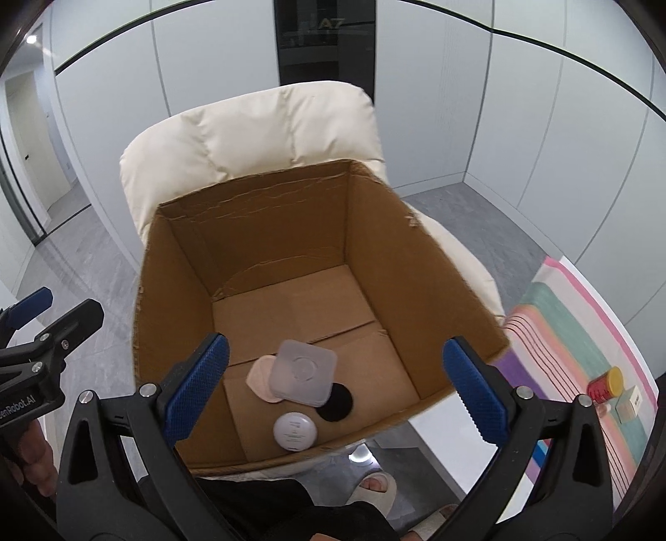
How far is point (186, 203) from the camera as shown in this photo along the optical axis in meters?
0.280

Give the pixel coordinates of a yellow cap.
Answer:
(617,378)

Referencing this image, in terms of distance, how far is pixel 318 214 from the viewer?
380 mm

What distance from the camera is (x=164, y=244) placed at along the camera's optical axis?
260 millimetres

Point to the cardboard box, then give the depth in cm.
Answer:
(421, 266), 24.9 cm

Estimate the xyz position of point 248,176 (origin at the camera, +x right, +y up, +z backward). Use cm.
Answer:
(-10.6, 10.7, -29.6)

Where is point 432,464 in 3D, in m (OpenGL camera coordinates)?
(0.131, -0.269, -0.242)

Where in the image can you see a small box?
(631, 403)

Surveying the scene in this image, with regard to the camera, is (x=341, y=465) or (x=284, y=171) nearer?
(x=284, y=171)

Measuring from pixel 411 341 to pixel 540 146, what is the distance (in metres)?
1.263

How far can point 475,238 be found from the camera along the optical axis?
1124 mm

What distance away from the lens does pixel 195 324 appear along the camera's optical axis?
0.999 ft

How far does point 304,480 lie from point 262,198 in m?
0.716

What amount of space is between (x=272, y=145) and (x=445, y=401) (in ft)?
1.651

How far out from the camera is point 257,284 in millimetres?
435

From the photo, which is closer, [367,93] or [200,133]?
[200,133]

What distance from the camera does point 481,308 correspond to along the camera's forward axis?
178 millimetres

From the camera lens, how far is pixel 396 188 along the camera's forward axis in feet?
4.164

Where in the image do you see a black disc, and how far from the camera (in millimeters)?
(336, 403), 307 millimeters

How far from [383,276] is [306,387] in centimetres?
17.9

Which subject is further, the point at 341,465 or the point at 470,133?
the point at 470,133
